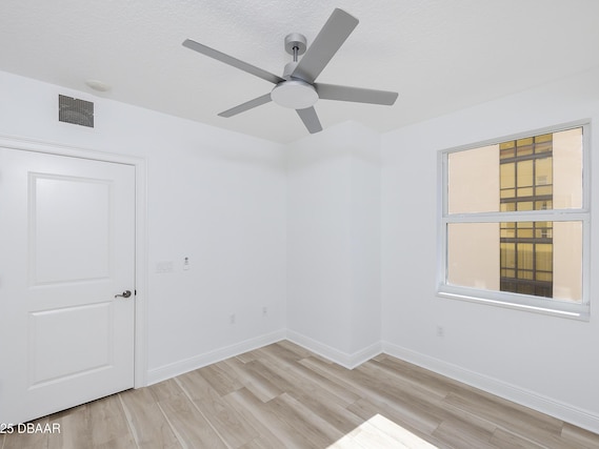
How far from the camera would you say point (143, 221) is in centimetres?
288

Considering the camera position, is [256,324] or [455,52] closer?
[455,52]

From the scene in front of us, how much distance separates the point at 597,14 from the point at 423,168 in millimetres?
1717

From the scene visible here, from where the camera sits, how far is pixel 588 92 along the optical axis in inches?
83.0

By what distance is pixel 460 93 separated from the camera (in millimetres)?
2481

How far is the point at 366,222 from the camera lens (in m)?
3.34

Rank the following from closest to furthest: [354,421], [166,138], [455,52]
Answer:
[455,52], [354,421], [166,138]

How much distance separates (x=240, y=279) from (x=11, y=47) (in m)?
2.69

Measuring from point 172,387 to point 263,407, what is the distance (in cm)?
97

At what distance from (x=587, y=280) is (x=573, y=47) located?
67.6 inches

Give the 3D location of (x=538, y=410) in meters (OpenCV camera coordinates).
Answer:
(1.97, 1.53, 2.29)

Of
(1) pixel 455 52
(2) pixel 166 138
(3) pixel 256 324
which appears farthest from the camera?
(3) pixel 256 324

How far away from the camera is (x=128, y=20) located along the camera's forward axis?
5.59ft

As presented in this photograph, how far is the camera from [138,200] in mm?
2844

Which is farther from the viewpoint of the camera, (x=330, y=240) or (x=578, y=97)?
(x=330, y=240)

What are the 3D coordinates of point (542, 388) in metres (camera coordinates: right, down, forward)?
(2.01, 1.35, 2.30)

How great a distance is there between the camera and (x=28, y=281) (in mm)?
2367

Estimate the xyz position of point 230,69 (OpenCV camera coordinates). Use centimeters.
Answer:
(-51, -115, 217)

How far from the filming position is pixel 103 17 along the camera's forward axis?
1685 millimetres

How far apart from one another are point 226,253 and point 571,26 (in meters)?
3.41

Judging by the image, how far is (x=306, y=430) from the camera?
2173 millimetres

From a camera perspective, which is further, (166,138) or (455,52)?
(166,138)

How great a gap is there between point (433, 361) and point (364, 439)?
133 centimetres
